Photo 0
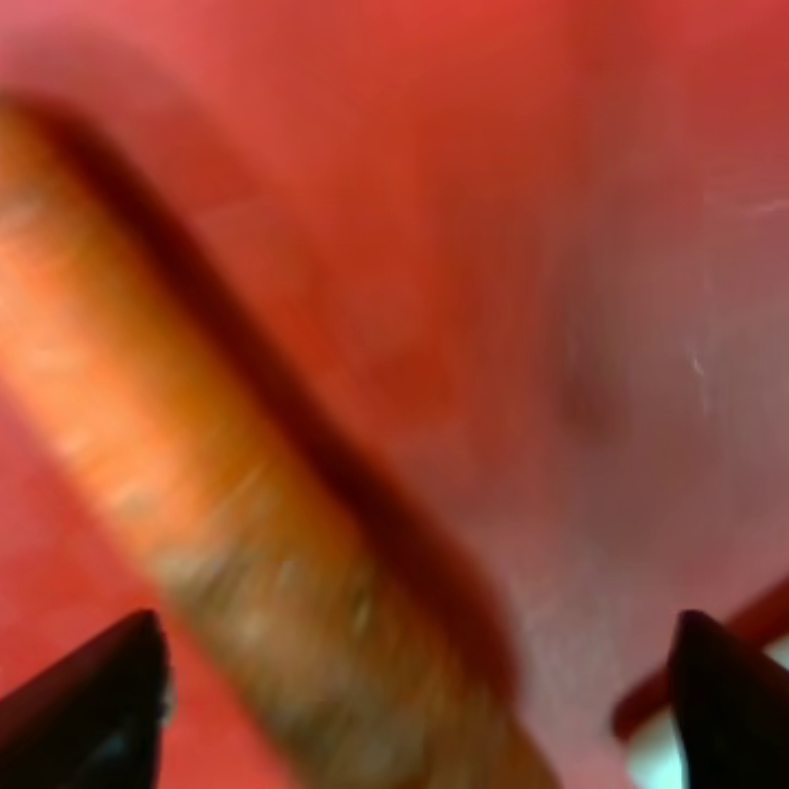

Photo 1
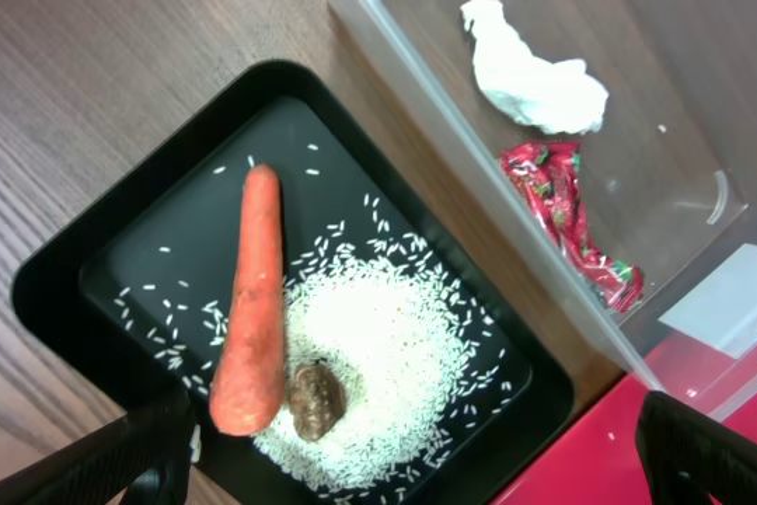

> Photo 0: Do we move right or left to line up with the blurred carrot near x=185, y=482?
left
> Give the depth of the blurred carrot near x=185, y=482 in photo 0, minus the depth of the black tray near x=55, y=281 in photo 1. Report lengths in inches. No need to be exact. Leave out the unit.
-6
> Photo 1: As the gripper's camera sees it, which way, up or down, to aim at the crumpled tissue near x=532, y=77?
up
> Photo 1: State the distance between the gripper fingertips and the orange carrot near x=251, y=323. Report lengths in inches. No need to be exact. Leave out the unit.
7
